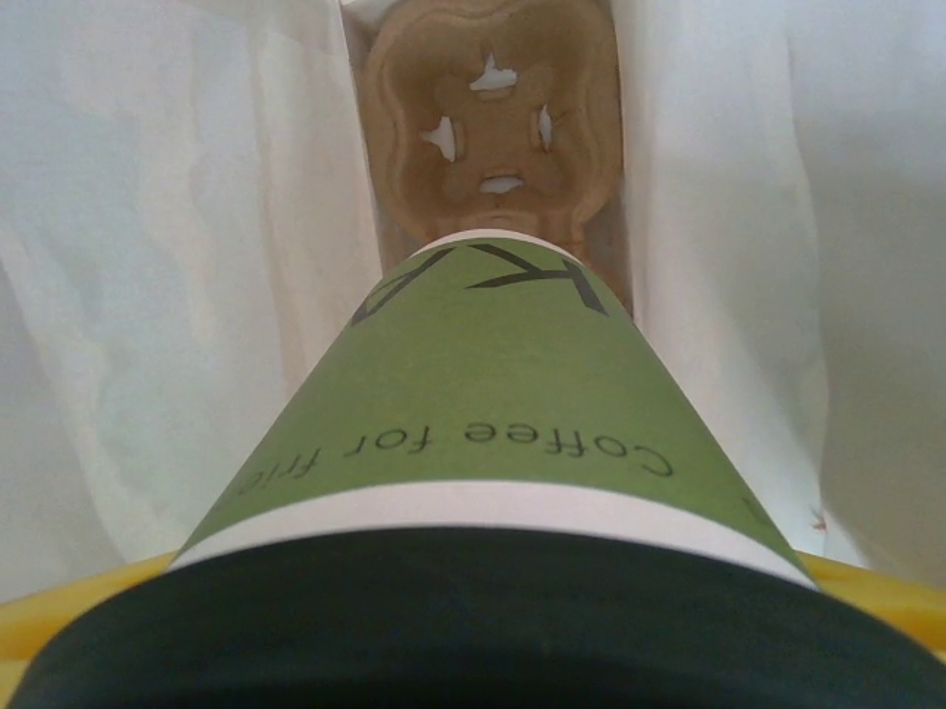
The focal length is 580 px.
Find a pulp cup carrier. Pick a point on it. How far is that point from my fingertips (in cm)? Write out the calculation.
Where the fingertips would meet: pixel (475, 575), depth ≈ 9.3 cm
Pulp cup carrier: pixel (488, 104), depth ≈ 27.0 cm
Ahead = object depth - fingertip depth = 27.0 - 9.3 = 17.7 cm
Right of the fingertips ≈ 0.9 cm
Down from the fingertips ≈ -15.3 cm
Straight-line distance = √(ahead² + right² + down²) = √(17.7² + 0.9² + (-15.3)²) = 23.4 cm
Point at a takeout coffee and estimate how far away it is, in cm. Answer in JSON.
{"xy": [488, 429], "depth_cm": 6.7}
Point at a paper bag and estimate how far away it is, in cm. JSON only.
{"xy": [179, 222], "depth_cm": 31.7}
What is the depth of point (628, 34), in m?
0.266
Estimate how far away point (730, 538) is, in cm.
6.0
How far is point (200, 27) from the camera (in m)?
0.284
